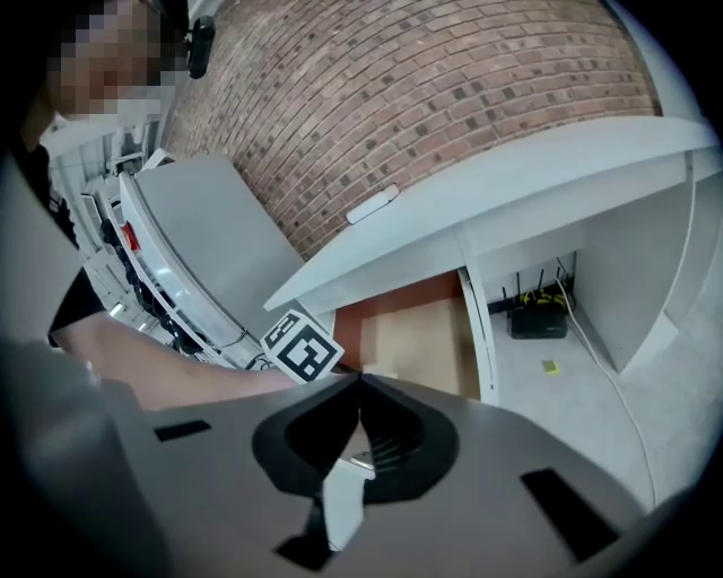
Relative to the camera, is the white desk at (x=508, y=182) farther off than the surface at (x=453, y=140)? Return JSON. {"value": false}
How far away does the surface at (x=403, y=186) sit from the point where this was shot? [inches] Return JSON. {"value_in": 24.0}
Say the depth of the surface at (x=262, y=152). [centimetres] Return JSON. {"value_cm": 63.9}
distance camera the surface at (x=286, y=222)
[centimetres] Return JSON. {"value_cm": 86.9}
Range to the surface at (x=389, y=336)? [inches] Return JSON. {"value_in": 15.3}
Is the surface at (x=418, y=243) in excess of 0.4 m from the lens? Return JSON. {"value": false}
